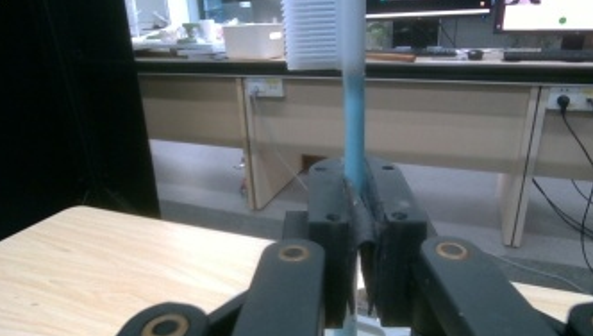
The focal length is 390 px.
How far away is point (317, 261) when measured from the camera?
0.07 m

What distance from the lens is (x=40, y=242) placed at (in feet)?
1.92

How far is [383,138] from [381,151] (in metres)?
0.06

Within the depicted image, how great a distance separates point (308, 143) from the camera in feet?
5.77

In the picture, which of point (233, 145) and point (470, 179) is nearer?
point (233, 145)

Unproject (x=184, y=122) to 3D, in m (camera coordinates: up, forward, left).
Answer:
(0.225, 1.939, 0.547)

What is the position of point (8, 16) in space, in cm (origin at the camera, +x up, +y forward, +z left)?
(47.6, 125.6, 90.7)

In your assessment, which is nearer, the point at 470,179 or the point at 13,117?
the point at 13,117

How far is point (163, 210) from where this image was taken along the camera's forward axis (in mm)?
2089

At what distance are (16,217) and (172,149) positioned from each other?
5.365 feet

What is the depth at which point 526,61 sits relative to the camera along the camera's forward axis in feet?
3.37

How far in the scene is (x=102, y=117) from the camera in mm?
1441

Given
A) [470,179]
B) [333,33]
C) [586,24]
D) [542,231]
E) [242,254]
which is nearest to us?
[333,33]

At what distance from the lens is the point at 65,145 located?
1.48 metres

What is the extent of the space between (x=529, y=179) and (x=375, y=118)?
63.9 centimetres

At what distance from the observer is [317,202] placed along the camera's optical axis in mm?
87

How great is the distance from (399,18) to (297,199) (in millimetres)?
1027
